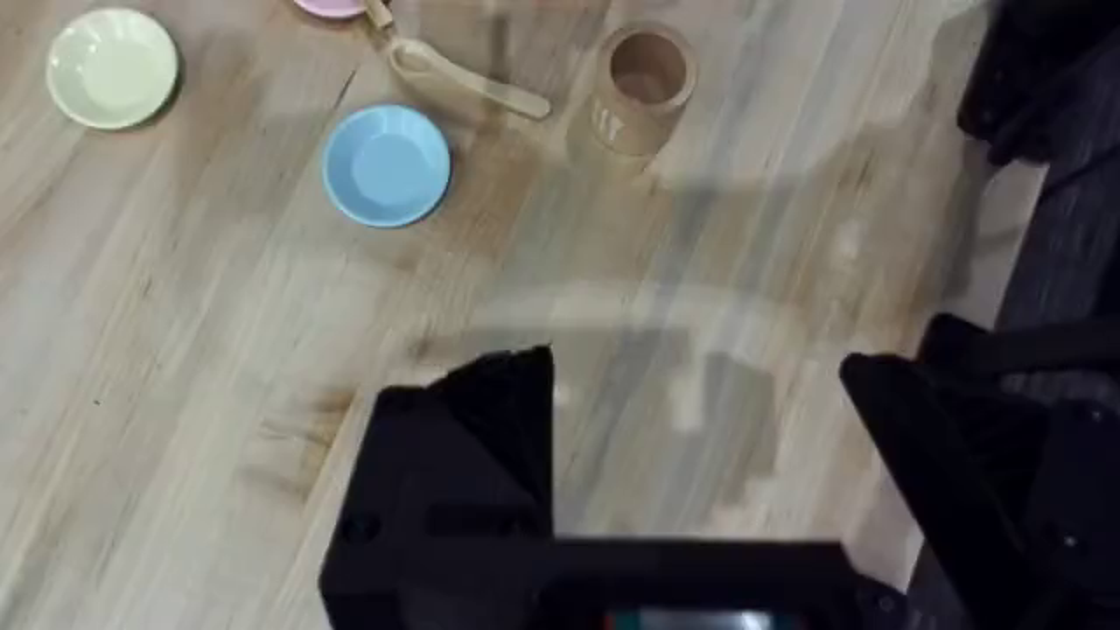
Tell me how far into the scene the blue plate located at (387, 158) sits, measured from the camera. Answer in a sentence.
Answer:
It's 0.406 m away.
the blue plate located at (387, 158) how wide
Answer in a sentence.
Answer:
My estimate is 0.077 m.
